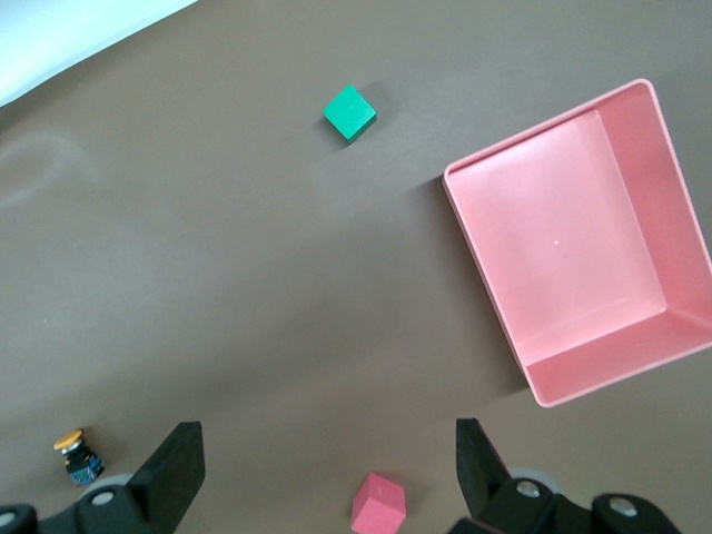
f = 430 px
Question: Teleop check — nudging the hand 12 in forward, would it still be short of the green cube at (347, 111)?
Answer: Yep

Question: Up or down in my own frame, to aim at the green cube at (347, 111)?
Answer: up

